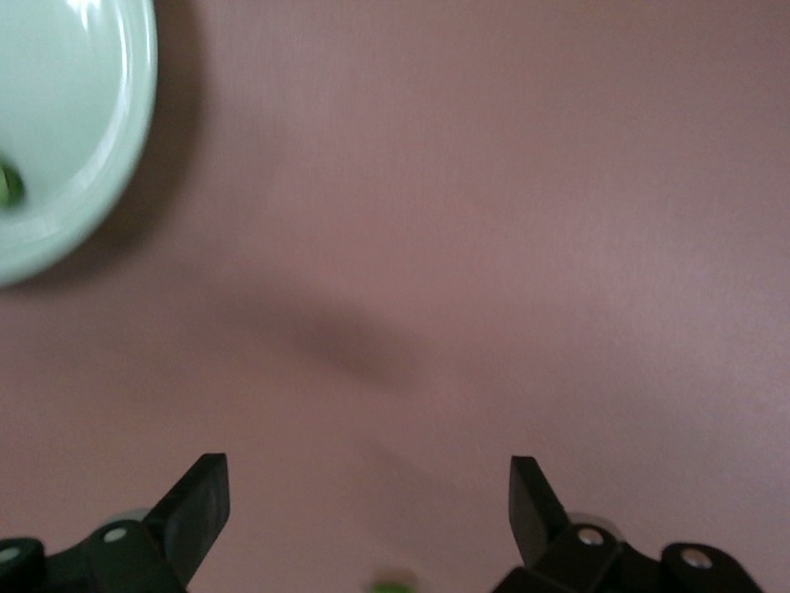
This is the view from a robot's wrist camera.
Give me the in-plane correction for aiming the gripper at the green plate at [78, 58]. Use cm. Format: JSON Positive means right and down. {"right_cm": -12.6, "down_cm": -16.2}
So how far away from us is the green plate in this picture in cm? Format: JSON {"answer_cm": 20.2}
